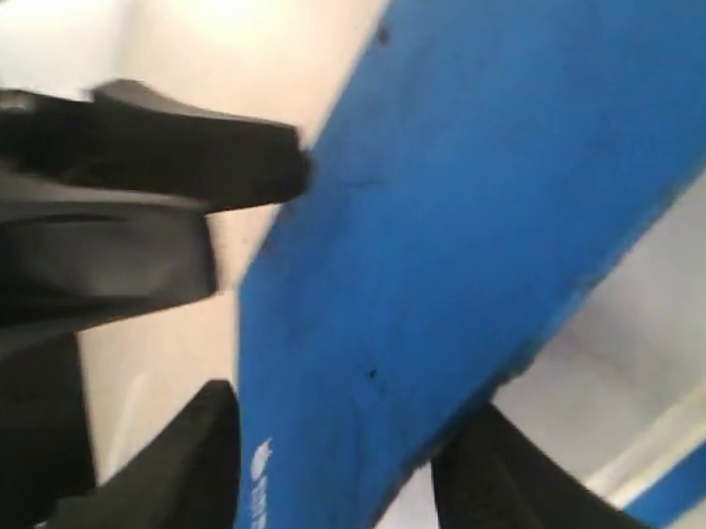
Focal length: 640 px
What's the distance from my viewpoint to the point at (98, 157)?
Answer: About 0.161 m.
Which is farther away in this picture, the point at (700, 361) or the point at (136, 525)?
Answer: The point at (700, 361).
Is the camera closer to the point at (601, 392) than to the point at (108, 434)? Write 1 for yes and 0 for no.
Answer: 1
Depth to the point at (93, 314), please.
Answer: About 0.137 m.
If I'm looking through this camera, how far away is the point at (563, 426)?
Answer: About 0.149 m.
